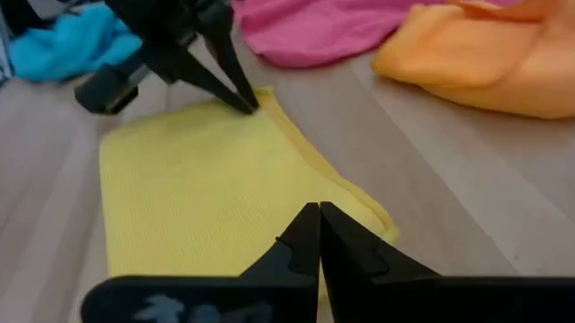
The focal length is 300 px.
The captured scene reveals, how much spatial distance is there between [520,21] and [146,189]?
32.8 centimetres

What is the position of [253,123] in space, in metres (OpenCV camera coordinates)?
(-0.029, -0.033, 0.256)

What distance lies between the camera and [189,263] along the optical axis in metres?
0.174

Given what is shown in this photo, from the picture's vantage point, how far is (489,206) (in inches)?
6.90

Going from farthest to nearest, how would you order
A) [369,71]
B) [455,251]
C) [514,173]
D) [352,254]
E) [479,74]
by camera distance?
1. [369,71]
2. [479,74]
3. [514,173]
4. [455,251]
5. [352,254]

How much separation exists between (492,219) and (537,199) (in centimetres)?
3.2

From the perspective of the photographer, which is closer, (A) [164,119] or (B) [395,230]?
(B) [395,230]

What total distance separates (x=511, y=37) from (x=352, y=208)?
0.628ft

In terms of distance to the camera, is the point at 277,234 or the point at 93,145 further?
the point at 93,145

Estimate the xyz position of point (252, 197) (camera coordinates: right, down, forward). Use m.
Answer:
(-0.024, 0.024, 0.203)

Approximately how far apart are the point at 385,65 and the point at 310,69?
7.8 cm

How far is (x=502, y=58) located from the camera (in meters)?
0.219

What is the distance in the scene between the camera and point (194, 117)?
27.7 centimetres

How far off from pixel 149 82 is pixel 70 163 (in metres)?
0.128

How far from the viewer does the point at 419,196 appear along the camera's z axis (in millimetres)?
187

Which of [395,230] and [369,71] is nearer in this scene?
[395,230]

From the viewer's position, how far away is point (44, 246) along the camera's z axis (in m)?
0.201

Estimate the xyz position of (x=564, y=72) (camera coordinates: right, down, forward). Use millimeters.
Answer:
(184, -59, 195)

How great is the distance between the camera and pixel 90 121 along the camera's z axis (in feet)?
1.001

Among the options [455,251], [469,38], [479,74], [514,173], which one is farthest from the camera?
[469,38]

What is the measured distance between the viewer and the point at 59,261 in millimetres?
191

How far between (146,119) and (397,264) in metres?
0.285

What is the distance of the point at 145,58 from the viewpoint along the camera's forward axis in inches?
8.74
